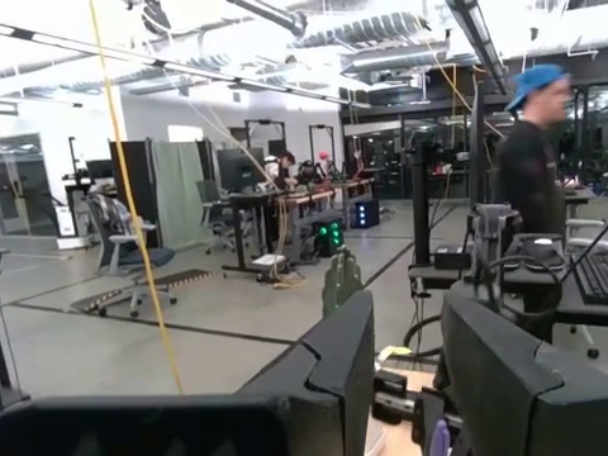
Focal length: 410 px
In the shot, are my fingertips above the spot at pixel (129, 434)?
yes
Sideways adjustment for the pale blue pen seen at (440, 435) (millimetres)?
right 61
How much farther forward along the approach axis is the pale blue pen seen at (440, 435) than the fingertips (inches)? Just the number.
8.0
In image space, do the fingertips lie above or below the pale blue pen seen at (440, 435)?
above
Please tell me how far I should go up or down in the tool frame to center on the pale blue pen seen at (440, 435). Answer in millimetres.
down 261
